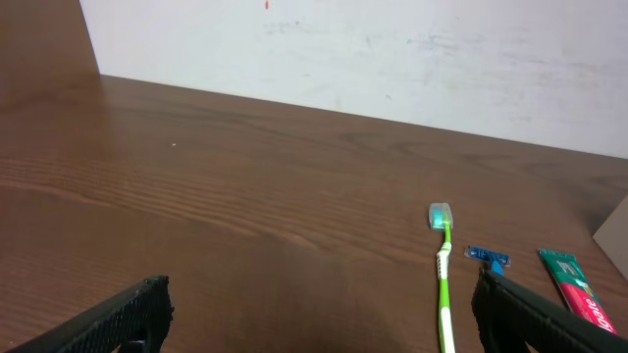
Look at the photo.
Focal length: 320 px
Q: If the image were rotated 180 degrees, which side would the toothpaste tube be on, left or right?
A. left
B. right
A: A
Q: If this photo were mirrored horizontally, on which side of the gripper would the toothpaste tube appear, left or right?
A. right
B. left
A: B
